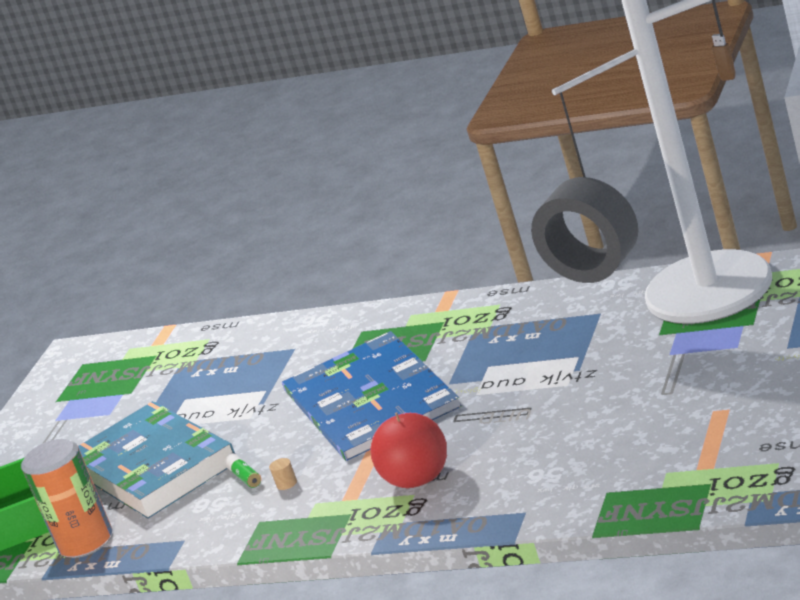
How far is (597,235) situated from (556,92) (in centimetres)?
188.2

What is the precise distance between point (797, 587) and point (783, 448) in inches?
38.75

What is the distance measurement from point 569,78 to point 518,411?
148.6 centimetres

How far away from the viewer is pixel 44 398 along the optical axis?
289.9 cm

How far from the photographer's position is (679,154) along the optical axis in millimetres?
2547

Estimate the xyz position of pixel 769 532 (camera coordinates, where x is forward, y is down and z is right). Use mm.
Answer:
(2206, 228, 362)

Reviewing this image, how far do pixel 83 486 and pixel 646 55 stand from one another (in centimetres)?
78.4

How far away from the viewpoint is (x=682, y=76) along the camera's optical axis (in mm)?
3778

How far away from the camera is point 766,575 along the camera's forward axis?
3285 millimetres

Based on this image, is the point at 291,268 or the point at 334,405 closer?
the point at 334,405

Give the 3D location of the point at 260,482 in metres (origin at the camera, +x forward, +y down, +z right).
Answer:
(2.547, 0.206, -0.158)

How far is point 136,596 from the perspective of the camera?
3.73m

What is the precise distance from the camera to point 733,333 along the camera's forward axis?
2.54 meters

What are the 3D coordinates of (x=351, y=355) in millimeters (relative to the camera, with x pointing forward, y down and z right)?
(2729, 67, -59)

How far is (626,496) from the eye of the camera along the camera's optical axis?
2.31 metres

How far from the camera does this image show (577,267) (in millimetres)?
2527

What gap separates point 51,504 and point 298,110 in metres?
3.03

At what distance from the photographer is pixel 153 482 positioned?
8.423ft

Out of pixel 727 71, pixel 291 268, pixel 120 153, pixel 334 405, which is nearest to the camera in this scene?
pixel 727 71

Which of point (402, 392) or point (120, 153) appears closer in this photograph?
point (402, 392)

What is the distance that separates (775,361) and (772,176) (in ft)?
5.66

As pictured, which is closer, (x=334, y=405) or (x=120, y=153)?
(x=334, y=405)

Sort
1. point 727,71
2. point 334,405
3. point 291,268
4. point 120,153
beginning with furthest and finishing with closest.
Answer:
point 120,153 > point 291,268 > point 334,405 > point 727,71
